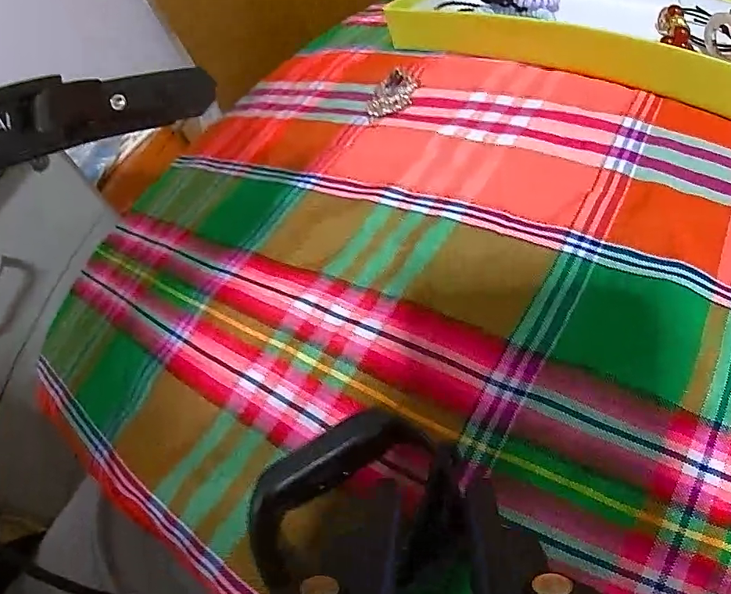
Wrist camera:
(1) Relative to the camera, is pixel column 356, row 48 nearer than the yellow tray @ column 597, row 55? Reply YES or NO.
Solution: NO
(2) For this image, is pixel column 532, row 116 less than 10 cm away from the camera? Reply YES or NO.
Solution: NO
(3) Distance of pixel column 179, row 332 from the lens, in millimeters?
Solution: around 207 mm
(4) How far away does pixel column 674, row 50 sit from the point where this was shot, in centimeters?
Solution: around 17.6 cm
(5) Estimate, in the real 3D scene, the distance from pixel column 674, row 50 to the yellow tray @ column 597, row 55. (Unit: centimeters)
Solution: around 4.5 cm
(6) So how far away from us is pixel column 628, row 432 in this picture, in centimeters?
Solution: around 11.8 cm
